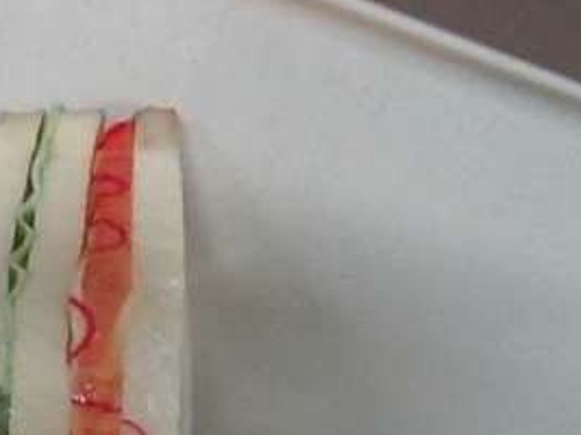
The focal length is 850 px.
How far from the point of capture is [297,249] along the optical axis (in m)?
0.23

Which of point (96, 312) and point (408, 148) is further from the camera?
point (408, 148)

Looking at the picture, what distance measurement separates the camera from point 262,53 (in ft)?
0.72

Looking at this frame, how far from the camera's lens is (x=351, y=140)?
0.744ft

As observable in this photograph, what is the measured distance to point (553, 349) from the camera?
0.25 m

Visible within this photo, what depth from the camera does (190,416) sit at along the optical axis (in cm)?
23.4

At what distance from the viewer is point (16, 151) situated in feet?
0.66

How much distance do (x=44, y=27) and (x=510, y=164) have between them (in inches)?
4.90

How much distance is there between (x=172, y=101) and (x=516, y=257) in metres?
0.10

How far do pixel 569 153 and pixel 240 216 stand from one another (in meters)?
0.09

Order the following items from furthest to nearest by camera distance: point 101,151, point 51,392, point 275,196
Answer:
1. point 275,196
2. point 101,151
3. point 51,392

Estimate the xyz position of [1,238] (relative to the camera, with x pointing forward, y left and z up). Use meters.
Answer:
(0.182, 0.064, -0.004)

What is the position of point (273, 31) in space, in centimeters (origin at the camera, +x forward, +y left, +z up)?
(21.8, 0.5, 4.6)

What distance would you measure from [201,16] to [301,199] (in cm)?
5.3

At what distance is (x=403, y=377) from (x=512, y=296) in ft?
0.12

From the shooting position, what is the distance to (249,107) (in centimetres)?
22.1

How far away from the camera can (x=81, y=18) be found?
209 millimetres

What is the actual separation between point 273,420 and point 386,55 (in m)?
0.10

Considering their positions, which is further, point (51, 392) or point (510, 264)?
point (510, 264)

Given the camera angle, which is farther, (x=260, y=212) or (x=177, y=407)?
(x=260, y=212)

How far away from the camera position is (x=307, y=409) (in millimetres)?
240

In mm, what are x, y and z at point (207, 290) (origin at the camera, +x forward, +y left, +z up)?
(228, 22, -20)

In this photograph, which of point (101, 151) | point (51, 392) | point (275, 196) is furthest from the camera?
point (275, 196)
